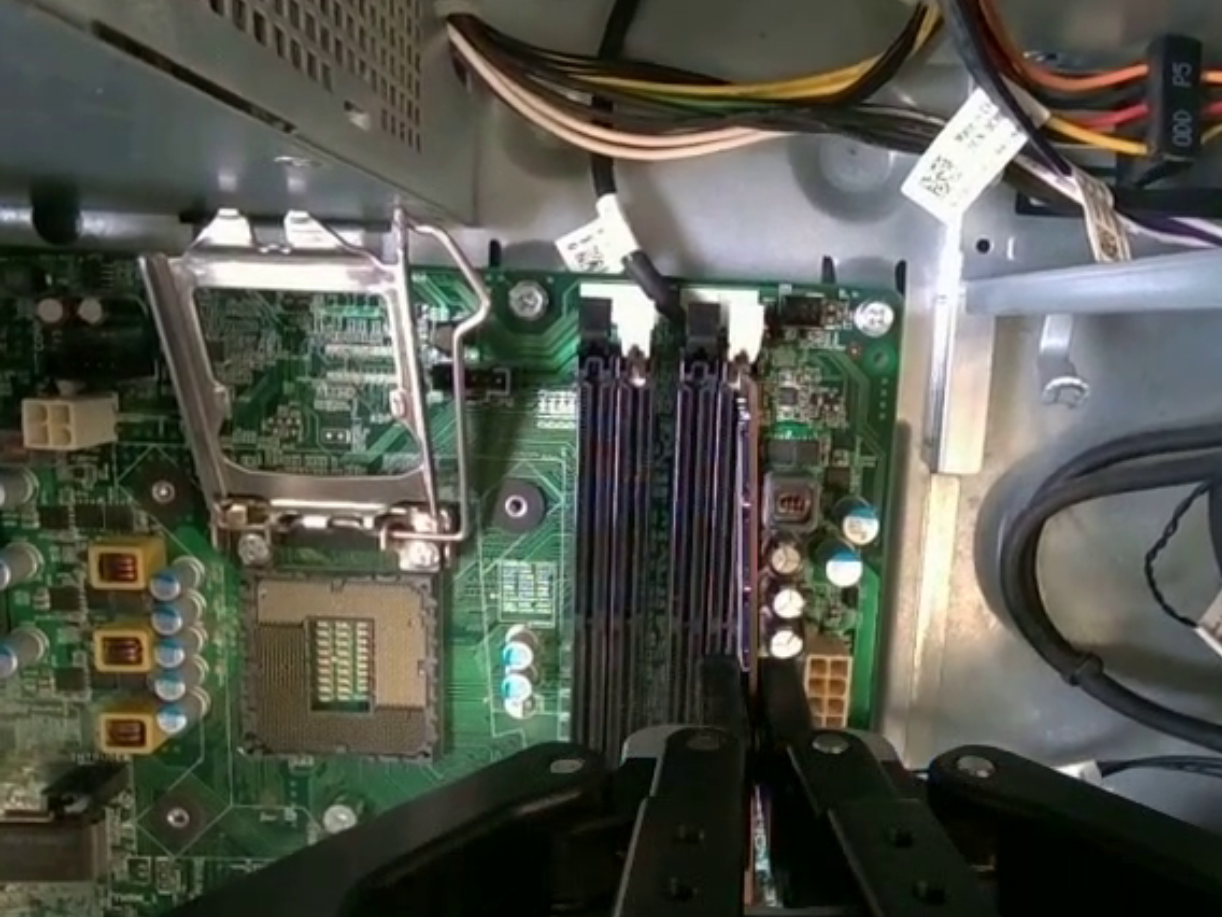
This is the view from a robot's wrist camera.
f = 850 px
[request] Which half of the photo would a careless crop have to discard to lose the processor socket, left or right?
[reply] left
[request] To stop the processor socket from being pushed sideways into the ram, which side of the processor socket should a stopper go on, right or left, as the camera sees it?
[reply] right
